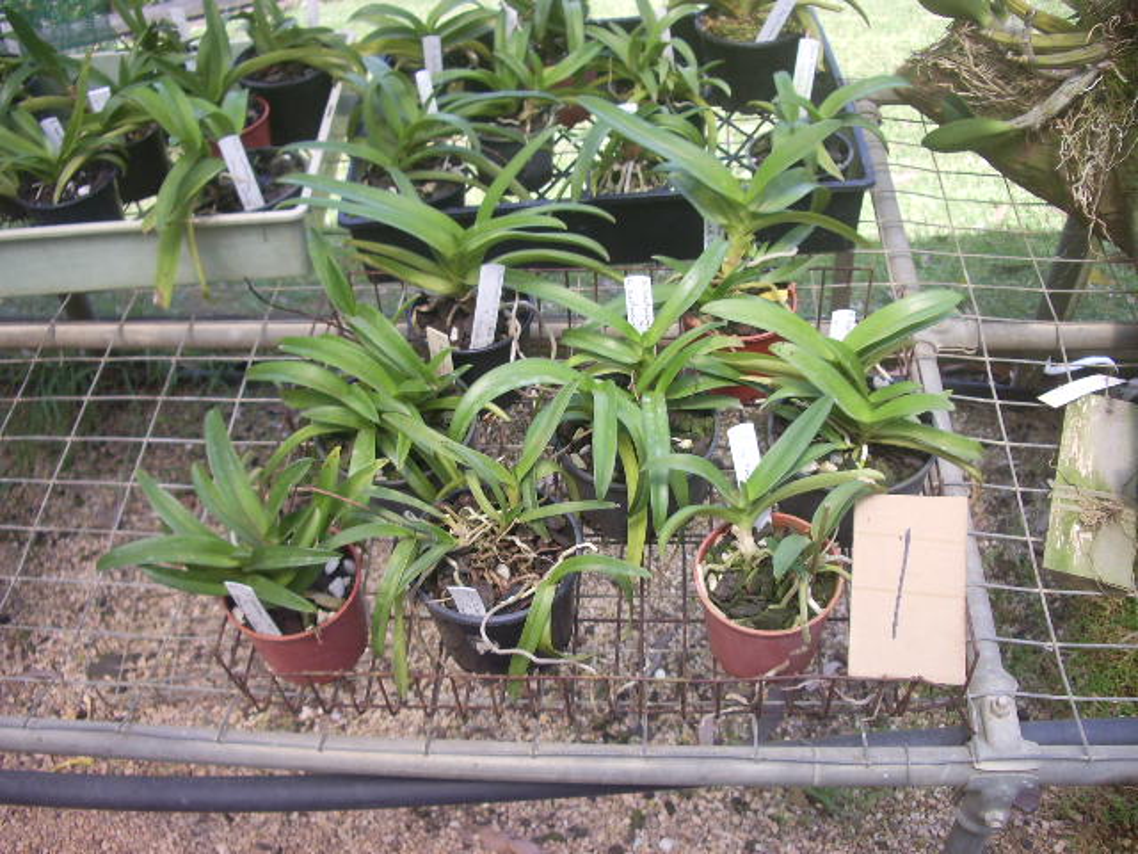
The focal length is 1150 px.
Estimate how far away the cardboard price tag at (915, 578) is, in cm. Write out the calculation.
Edges: (912, 495), (906, 681)
Physical span ~ 12.8 cm
Apparent span = sqrt((912 - 906)**2 + (681 - 495)**2) = 186 px
Distance from the camera = focal length * physical span / apparent span = 1150 * 12.8 / 186 = 79.1 cm
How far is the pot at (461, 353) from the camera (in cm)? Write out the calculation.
Edges: (410, 331), (530, 331)
Physical span ~ 10.7 cm
Apparent span = 530 - 410 = 120 px
Distance from the camera = focal length * physical span / apparent span = 1150 * 10.7 / 120 = 102.5 cm
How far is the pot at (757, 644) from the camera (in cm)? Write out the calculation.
Edges: (774, 512), (773, 675)
Physical span ~ 11.8 cm
Apparent span = sqrt((774 - 773)**2 + (675 - 512)**2) = 163 px
Distance from the camera = focal length * physical span / apparent span = 1150 * 11.8 / 163 = 83.3 cm
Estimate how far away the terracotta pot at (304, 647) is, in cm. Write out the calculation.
Edges: (227, 620), (364, 561)
Physical span ~ 11.0 cm
Apparent span = sqrt((364 - 227)**2 + (620 - 561)**2) = 149 px
Distance from the camera = focal length * physical span / apparent span = 1150 * 11.0 / 149 = 84.9 cm
